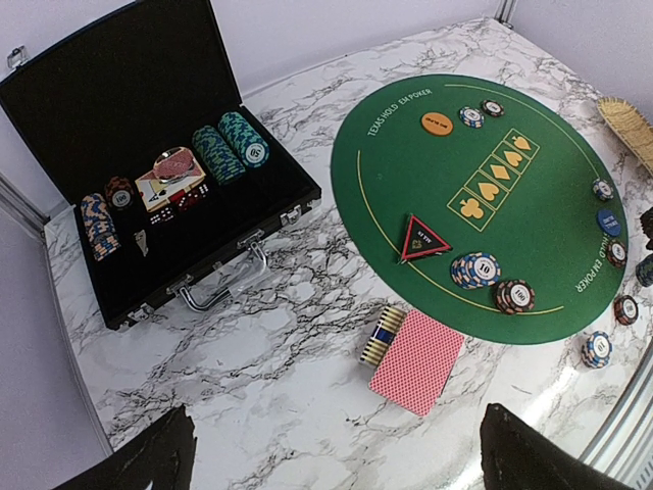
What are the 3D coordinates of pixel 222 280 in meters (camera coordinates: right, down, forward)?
(-0.126, 0.033, 0.382)

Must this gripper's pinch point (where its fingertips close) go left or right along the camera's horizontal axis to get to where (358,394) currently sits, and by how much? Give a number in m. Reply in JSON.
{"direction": "right", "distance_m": 0.025}

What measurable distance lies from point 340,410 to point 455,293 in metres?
0.18

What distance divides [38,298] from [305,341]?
0.38m

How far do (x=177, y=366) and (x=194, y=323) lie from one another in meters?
0.05

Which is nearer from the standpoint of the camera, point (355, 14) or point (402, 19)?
point (355, 14)

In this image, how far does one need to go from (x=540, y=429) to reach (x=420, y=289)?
216 millimetres

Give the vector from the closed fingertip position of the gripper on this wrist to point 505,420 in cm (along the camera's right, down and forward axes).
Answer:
(4.6, -0.7, -1.5)

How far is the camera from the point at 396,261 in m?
0.39

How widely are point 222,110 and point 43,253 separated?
1.173 ft

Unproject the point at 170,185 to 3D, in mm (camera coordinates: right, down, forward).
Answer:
(-212, -87, 413)

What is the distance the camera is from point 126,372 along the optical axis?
1.088 ft

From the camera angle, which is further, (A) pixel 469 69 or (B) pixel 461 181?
(A) pixel 469 69

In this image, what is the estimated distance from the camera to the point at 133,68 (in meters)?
0.34

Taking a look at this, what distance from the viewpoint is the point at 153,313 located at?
36.3 centimetres

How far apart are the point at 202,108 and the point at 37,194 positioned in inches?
11.74

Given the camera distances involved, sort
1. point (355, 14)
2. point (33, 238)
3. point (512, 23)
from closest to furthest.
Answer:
point (33, 238)
point (355, 14)
point (512, 23)

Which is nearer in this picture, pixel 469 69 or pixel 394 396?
pixel 394 396

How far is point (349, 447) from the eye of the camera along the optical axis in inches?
11.89

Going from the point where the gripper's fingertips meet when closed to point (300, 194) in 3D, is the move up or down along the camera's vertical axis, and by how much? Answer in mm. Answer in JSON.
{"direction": "up", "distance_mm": 121}

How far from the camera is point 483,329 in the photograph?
0.35m

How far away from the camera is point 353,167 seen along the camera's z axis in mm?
452

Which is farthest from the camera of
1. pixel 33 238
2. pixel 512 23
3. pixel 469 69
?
pixel 512 23

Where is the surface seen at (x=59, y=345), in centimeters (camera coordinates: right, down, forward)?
(-35.9, 12.3, 34.3)

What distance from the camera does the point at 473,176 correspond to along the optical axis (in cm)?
44.7

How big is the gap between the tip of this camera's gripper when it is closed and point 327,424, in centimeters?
25.0

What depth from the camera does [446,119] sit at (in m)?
0.50
